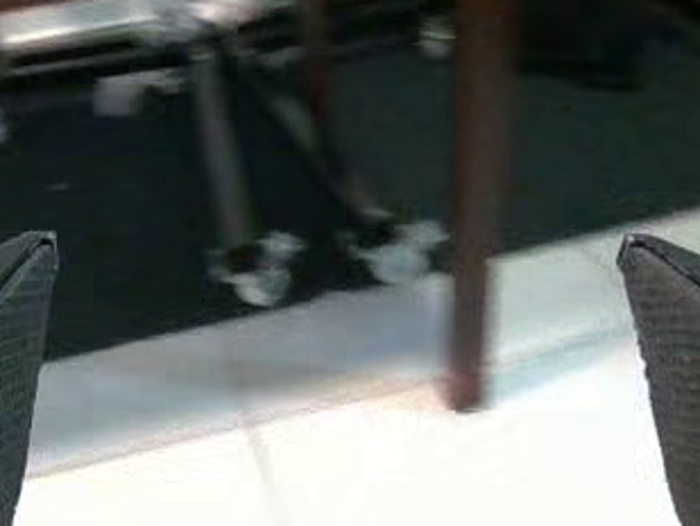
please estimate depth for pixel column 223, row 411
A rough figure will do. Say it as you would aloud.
one hundred ten centimetres

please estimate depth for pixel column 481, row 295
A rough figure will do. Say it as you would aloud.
ninety-eight centimetres

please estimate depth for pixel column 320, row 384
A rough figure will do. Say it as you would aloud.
one hundred thirteen centimetres

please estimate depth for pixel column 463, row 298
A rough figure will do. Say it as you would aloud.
ninety-eight centimetres

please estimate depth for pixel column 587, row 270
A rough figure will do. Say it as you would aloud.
one hundred twenty-eight centimetres

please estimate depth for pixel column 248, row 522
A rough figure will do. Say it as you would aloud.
ninety-eight centimetres

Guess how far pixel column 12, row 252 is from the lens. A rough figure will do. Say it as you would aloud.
ten centimetres

